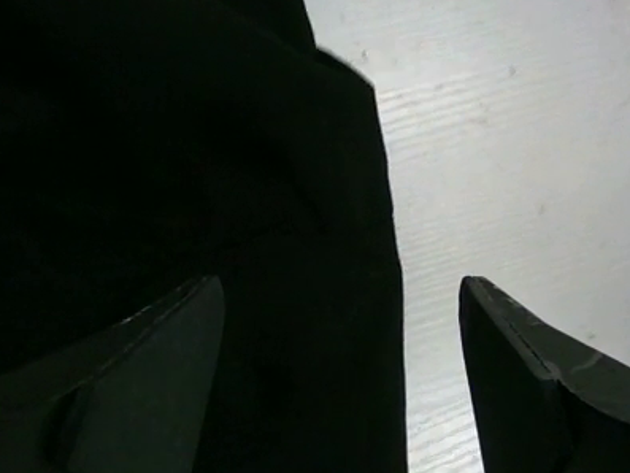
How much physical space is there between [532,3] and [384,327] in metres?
0.166

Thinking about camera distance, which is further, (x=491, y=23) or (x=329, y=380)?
(x=491, y=23)

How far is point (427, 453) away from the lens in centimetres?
25.2

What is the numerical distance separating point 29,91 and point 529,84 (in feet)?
0.658

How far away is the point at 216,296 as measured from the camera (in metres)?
0.148

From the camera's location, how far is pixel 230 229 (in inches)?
7.99

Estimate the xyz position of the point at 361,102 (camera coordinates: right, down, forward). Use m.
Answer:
(0.016, -0.046, 0.211)

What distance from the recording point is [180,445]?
12.0cm

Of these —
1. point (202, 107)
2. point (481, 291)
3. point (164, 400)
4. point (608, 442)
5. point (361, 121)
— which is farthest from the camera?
point (361, 121)

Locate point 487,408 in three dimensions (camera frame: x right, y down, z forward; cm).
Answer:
(3.5, 3.5, 12.4)

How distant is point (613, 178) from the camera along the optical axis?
274 mm

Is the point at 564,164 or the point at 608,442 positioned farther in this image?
the point at 564,164

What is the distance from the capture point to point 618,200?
27.4cm

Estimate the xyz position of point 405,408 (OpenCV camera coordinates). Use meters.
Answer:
(0.034, 0.065, 0.233)

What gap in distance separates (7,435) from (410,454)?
0.211 m

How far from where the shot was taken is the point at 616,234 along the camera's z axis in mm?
272

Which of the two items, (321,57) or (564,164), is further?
(564,164)

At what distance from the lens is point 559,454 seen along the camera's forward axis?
0.257 ft

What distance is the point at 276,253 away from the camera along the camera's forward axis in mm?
208

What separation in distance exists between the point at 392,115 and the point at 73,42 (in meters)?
0.131

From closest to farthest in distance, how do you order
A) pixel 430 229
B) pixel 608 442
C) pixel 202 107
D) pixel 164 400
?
pixel 608 442 → pixel 164 400 → pixel 202 107 → pixel 430 229

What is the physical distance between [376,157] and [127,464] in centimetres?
14.9
